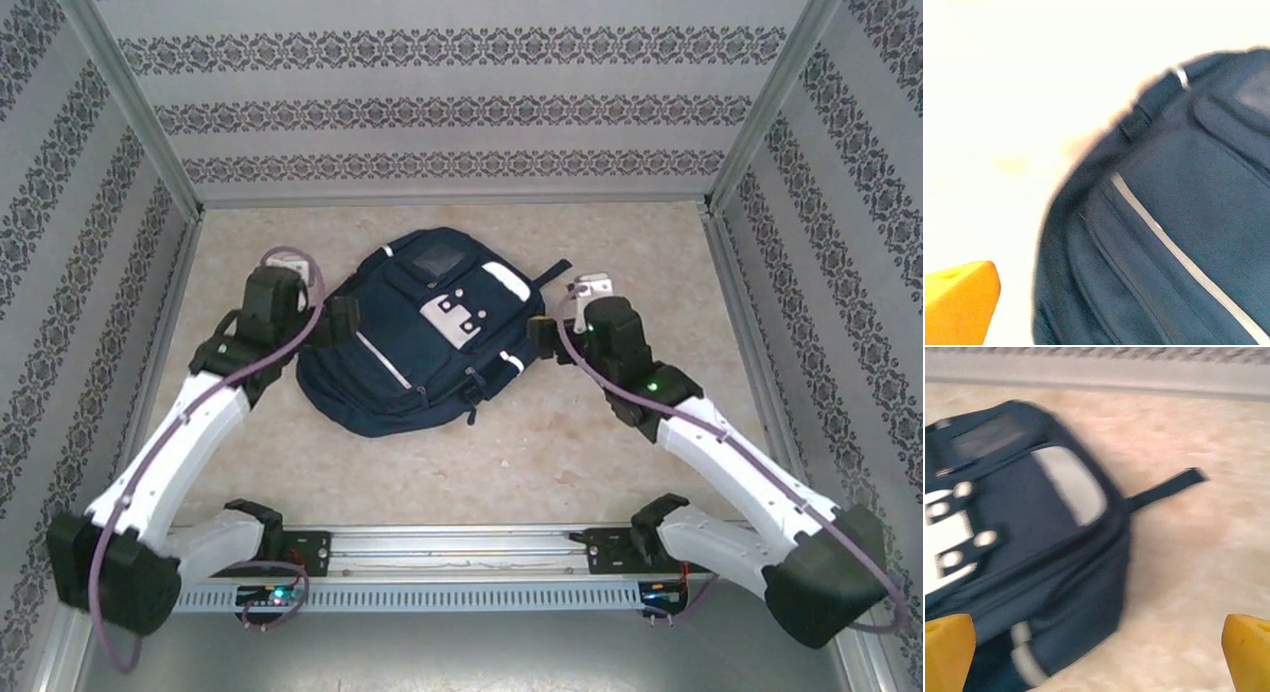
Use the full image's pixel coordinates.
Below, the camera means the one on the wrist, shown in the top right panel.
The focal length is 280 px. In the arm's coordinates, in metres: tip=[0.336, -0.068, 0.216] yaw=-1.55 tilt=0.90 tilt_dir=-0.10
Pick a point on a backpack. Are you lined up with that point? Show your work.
Backpack: pixel (1215, 216)
Spot straight below the gripper: (1112, 294)
Offset right in the picture ≈ 0.084 m
Offset up in the picture ≈ 0.064 m
Picture right, in the arm's axes = (cos(yaw), sin(yaw)) = (cos(-1.55), sin(-1.55)) = (0.021, -1.000)
Picture up, in the arm's axes = (-sin(yaw), cos(yaw)) = (1.000, 0.021)
Move = offset right · picture right + offset up · picture up = 0.084 · (0.021, -1.000) + 0.064 · (1.000, 0.021) = (0.066, -0.083) m
Goal = tip + move = (0.336, -0.068) + (0.066, -0.083) = (0.402, -0.151) m
Length of the move = √(0.066² + (-0.083)²) = 0.106 m
Lined up (within 0.02 m)? 0.106 ≥ 0.02, so no
